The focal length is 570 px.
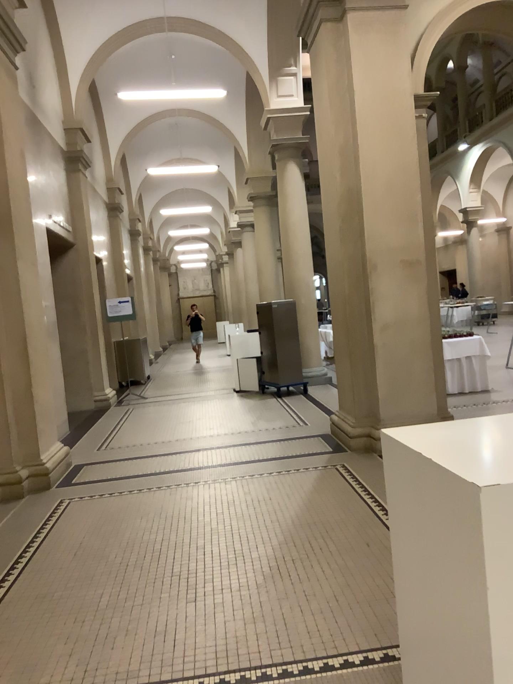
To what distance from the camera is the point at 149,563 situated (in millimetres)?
3242

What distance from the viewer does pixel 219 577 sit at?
3000mm

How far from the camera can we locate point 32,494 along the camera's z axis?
4.90m

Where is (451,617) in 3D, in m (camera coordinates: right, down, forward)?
(0.46, 0.65, 1.35)

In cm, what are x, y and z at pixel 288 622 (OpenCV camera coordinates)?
(14, 125, 253)

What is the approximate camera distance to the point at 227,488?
444 cm

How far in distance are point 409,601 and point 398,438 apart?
464 mm

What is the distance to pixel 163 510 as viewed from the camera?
13.4ft

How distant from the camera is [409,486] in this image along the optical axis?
1.54m

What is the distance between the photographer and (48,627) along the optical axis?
268 cm

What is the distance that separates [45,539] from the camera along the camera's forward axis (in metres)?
3.77

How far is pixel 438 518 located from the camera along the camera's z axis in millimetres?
1372

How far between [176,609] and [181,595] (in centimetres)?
12

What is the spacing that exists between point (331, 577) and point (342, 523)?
2.28 ft

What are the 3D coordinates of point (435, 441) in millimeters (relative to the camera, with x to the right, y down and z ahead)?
(475, 269, 1529)
